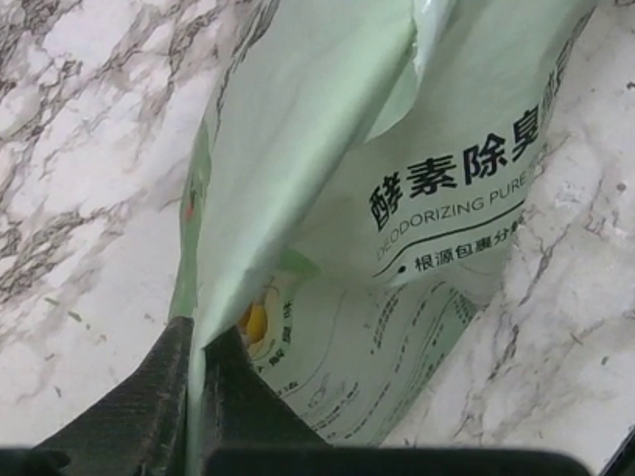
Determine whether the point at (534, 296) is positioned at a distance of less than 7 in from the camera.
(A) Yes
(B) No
(B)
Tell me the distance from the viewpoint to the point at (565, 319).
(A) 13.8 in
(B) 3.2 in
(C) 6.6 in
(A)
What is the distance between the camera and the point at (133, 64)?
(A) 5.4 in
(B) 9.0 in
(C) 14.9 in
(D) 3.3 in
(C)
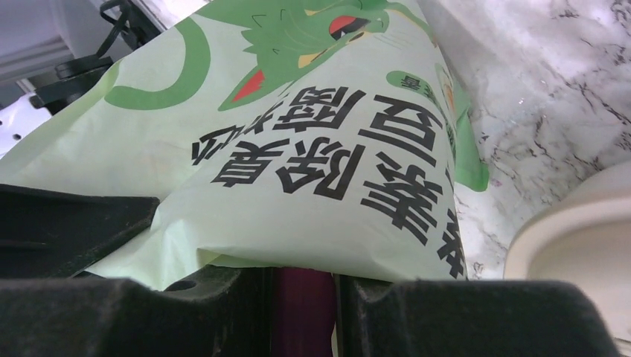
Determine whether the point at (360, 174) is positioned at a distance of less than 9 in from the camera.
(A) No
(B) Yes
(B)
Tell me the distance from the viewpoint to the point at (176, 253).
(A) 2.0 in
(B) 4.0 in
(B)
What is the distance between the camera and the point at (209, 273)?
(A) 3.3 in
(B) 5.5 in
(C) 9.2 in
(A)
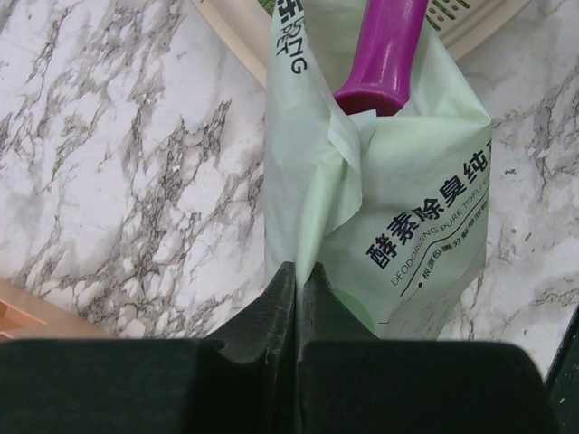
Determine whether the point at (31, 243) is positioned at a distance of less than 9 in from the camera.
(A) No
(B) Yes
(A)
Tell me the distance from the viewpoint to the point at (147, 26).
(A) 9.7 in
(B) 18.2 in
(B)
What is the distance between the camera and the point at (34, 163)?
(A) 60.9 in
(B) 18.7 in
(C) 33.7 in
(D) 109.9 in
(B)
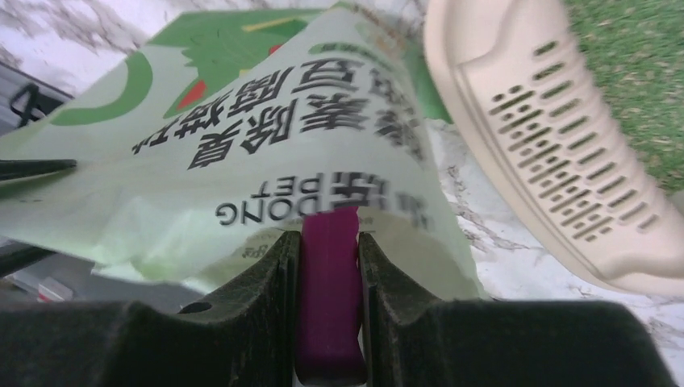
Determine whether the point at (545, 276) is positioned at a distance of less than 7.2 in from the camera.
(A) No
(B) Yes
(A)
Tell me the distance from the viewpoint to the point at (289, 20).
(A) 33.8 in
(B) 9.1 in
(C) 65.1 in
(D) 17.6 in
(B)
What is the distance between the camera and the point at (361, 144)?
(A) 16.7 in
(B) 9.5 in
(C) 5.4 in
(C)
